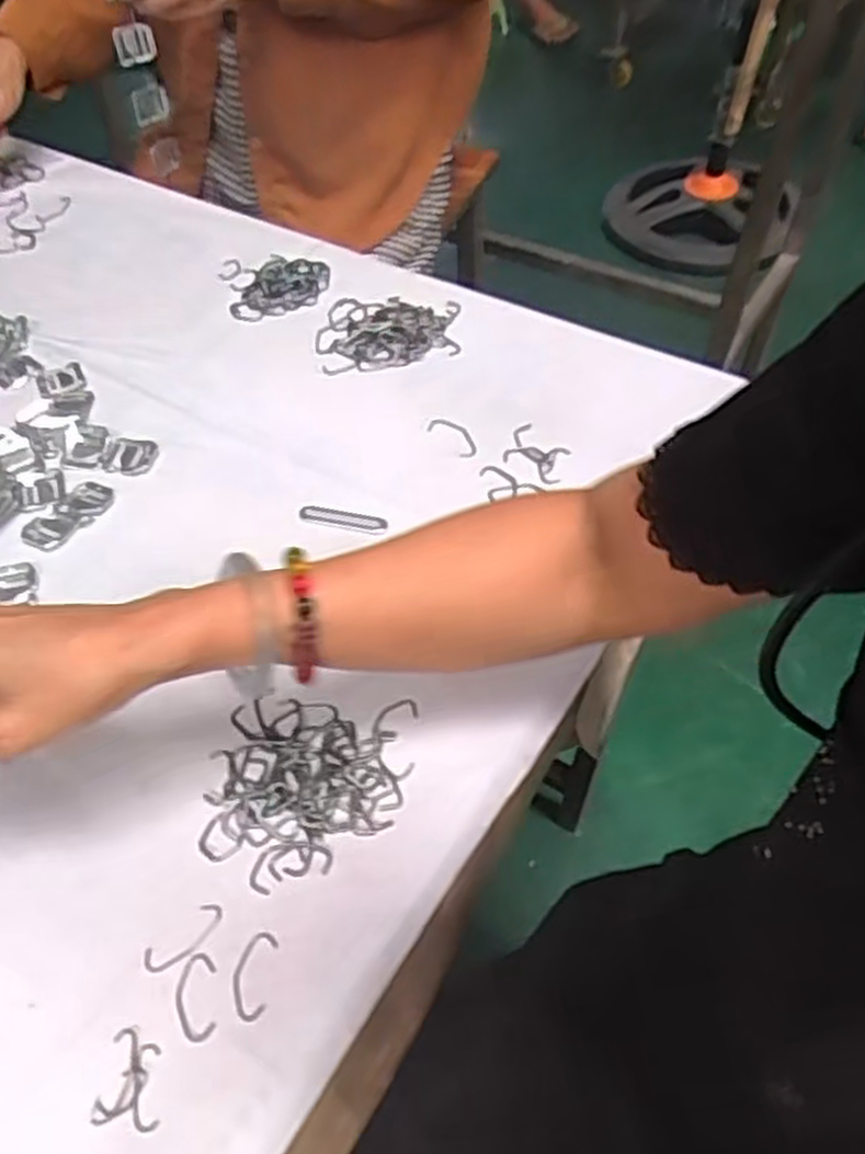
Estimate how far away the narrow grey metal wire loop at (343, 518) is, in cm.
56.9
